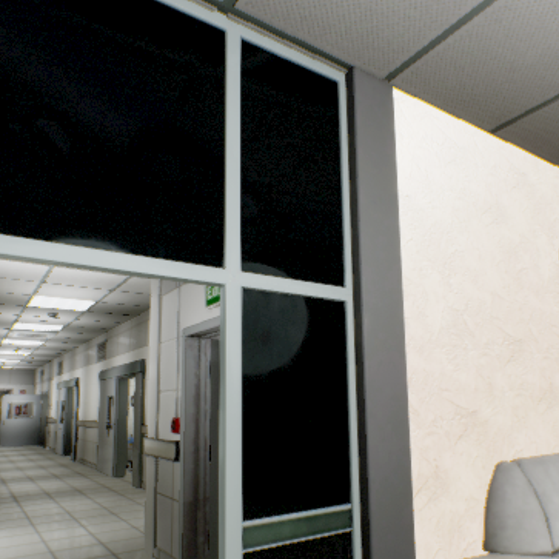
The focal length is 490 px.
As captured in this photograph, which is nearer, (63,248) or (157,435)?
(63,248)

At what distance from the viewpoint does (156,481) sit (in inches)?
188

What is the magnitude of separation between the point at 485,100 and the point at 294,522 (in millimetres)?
2699

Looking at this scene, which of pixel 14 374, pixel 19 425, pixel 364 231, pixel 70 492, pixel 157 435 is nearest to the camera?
pixel 364 231

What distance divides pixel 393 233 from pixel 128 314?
8.14 meters

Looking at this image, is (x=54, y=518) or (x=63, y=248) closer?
(x=63, y=248)

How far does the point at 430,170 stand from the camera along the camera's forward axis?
10.1ft

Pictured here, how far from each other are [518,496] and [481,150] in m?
2.25

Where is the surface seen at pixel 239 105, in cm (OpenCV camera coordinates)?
(-18, -81, 246)

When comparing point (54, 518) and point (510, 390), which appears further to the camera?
point (54, 518)

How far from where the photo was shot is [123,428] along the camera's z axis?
10540 millimetres

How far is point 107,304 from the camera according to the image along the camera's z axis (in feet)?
29.2

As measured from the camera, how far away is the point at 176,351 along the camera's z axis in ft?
15.5

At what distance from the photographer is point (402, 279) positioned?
2.75 meters

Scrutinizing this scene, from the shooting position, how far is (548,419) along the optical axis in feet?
10.7

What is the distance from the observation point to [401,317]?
263 centimetres

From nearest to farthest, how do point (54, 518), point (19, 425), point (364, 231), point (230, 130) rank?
point (230, 130) < point (364, 231) < point (54, 518) < point (19, 425)

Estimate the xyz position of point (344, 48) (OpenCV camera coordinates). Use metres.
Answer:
(0.35, -1.18, 2.71)

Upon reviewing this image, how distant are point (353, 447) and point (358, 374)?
363 millimetres

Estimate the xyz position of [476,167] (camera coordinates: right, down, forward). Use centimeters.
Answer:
(133, -73, 336)

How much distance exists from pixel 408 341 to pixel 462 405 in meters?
0.56

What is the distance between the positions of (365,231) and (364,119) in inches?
25.4

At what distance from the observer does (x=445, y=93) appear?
3.07 metres
